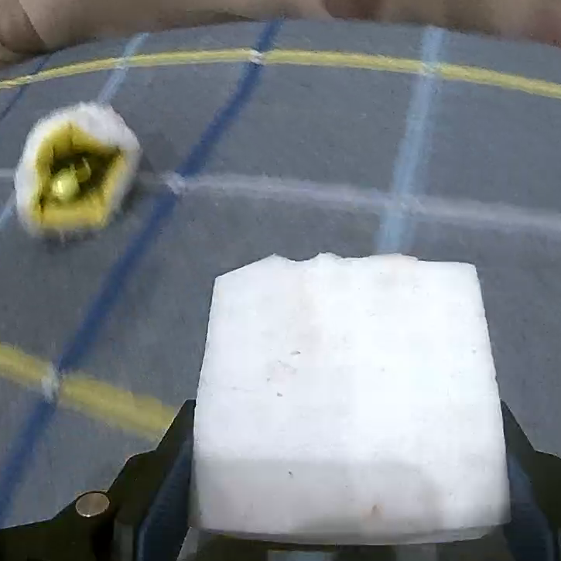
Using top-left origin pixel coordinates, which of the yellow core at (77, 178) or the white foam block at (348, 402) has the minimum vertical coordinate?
the yellow core
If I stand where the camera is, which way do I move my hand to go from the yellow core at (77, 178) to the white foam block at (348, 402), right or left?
right
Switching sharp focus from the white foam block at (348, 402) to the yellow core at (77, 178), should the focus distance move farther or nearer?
farther
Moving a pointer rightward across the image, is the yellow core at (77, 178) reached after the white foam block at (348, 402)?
no
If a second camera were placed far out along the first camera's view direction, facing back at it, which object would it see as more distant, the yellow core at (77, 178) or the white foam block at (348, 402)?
the white foam block
